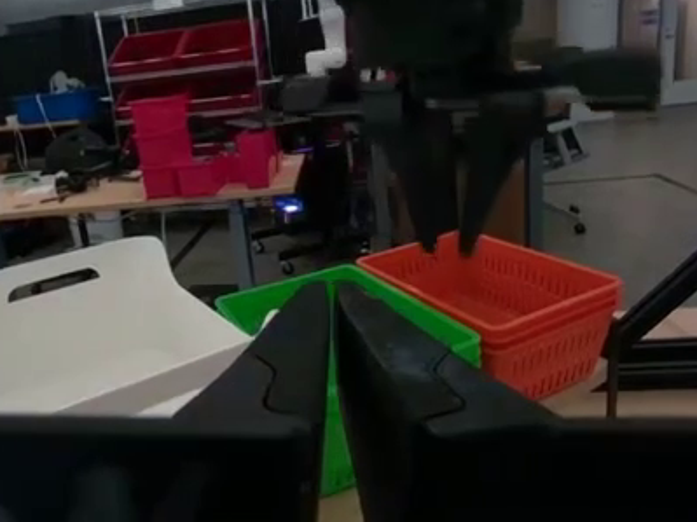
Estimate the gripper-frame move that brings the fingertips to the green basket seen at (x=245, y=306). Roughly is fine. left by 4 centimetres, down by 15 centimetres and forward by 27 centimetres
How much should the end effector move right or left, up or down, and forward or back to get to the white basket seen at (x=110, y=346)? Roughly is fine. left by 13 centimetres, down by 16 centimetres and forward by 23 centimetres
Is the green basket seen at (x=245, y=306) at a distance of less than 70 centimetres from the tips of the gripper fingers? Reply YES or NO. YES
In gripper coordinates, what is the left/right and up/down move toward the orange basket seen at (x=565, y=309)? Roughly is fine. right by 16 centimetres and down by 11 centimetres
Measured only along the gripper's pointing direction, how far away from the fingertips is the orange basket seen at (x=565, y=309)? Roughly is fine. 20 centimetres
